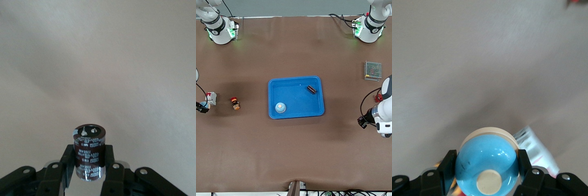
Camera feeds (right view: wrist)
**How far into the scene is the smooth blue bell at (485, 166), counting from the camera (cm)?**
12.3 cm

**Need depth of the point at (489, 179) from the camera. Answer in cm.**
11.9 cm

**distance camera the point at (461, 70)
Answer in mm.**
245 mm

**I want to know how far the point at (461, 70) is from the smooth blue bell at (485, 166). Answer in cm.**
16.1 cm

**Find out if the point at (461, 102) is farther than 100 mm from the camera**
yep

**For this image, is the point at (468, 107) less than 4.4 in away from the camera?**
nope

